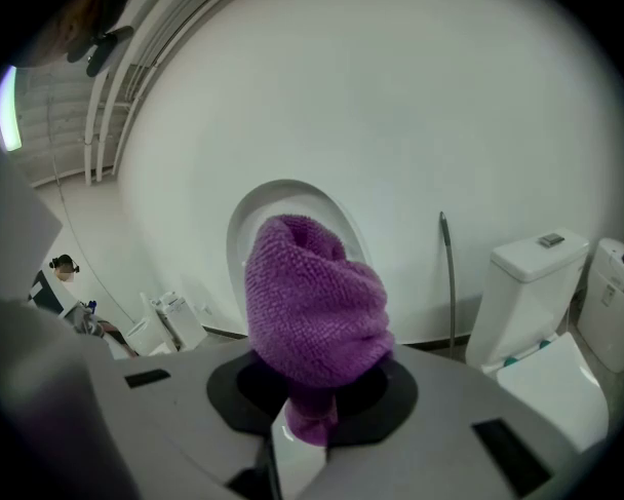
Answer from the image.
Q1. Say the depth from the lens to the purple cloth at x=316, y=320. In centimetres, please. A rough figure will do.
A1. Around 5 centimetres.

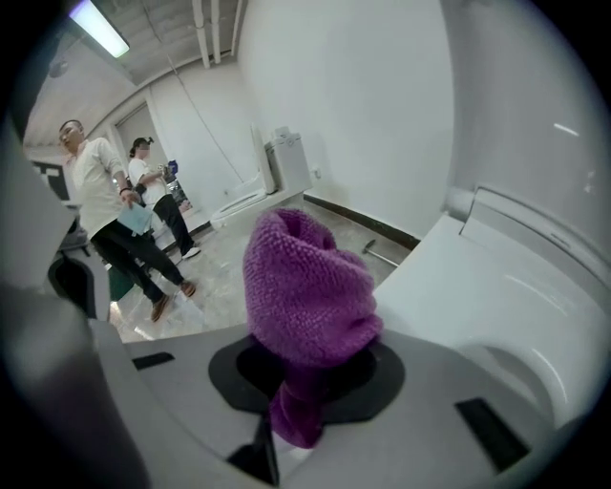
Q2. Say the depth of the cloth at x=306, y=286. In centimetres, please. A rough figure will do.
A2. Around 5 centimetres.

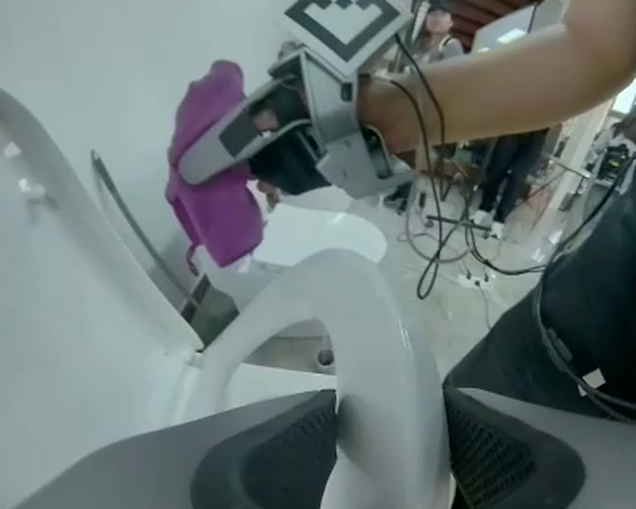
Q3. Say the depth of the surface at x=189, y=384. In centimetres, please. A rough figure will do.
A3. Around 43 centimetres.

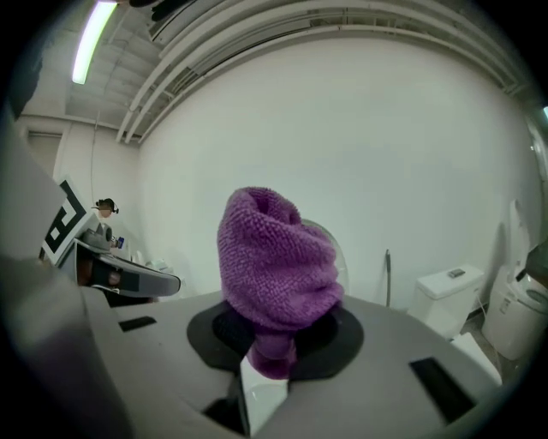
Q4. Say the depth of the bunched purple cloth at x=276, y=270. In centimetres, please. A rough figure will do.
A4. Around 5 centimetres.

